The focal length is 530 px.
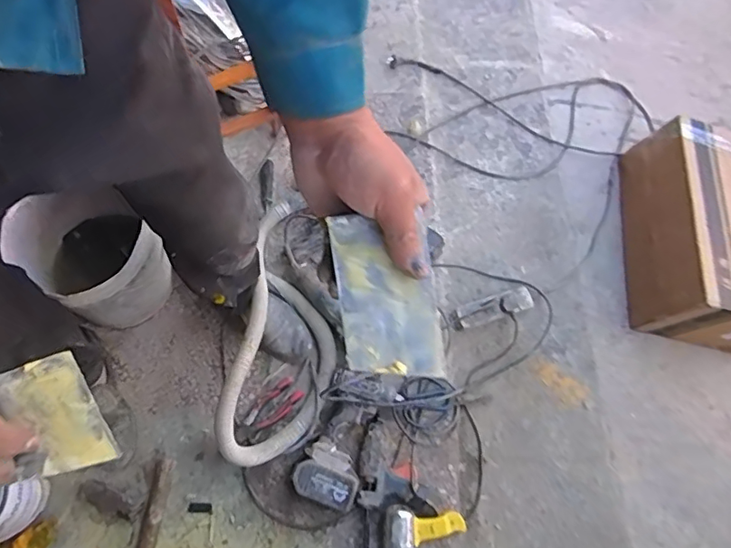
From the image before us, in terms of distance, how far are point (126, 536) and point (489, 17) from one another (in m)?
1.539

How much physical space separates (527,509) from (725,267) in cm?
62.2

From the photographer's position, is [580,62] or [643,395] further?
[580,62]

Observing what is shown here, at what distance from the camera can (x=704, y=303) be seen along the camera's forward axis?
107.5 centimetres

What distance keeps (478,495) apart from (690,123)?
94.2 cm

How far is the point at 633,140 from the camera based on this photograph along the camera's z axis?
4.759 ft

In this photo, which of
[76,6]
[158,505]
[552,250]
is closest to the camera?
[76,6]

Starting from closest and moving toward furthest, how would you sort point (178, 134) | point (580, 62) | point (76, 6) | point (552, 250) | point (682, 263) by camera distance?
1. point (76, 6)
2. point (178, 134)
3. point (682, 263)
4. point (552, 250)
5. point (580, 62)

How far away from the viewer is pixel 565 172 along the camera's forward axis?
1.341 meters

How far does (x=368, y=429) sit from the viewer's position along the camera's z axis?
40.79 inches

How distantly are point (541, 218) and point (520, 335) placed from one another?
0.301m

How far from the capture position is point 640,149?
132.0cm

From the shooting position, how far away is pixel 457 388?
111.6 centimetres

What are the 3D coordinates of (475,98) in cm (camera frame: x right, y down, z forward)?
(28.0, -45.4, 138.4)

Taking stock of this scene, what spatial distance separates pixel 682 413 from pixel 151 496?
1.123 metres

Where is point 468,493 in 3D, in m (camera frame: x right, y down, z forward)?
(0.199, 0.431, 1.054)

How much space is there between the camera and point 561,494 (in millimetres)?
1073

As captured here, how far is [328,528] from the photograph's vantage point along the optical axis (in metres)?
1.001

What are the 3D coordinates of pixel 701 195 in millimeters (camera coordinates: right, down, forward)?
(701, -164, 1162)

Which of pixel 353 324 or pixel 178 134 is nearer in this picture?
pixel 353 324

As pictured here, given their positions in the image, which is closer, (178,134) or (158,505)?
(178,134)

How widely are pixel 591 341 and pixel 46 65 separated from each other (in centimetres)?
112.1

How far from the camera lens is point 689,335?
1.210 metres
